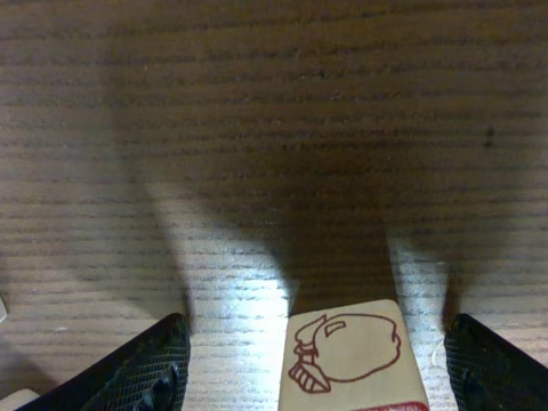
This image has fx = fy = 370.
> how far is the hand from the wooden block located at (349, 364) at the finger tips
Something like 0.8 inches.
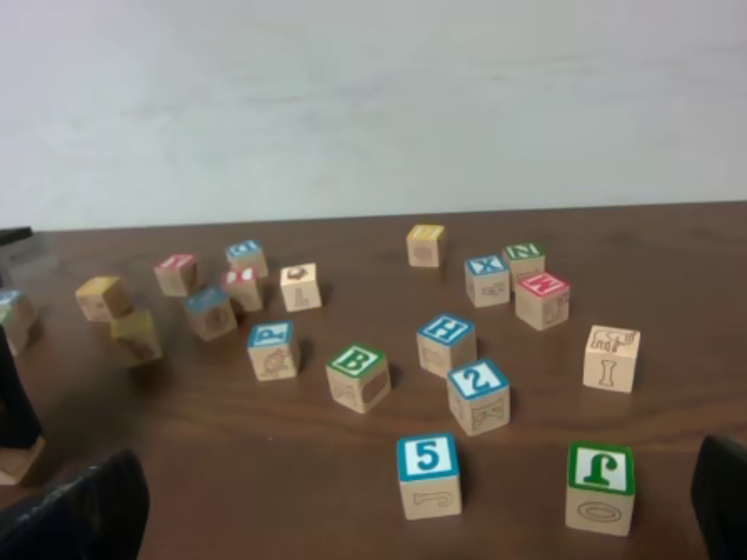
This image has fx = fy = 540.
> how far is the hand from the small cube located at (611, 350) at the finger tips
Something like 10.5 inches.
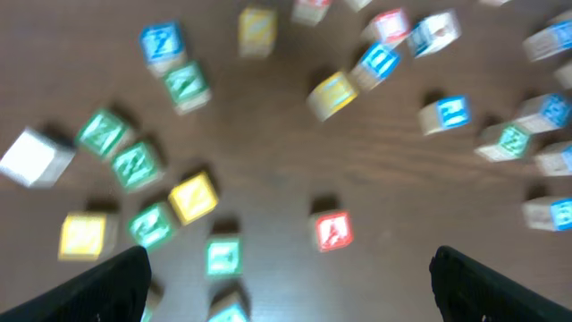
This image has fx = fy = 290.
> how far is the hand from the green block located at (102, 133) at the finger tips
Something like 8.6 inches.
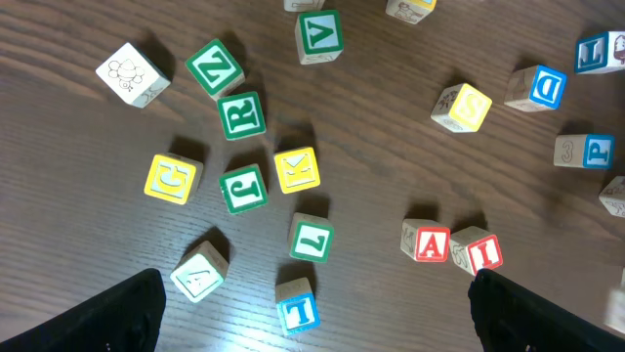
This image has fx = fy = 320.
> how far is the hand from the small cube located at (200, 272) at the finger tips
Something like 6.6 inches.
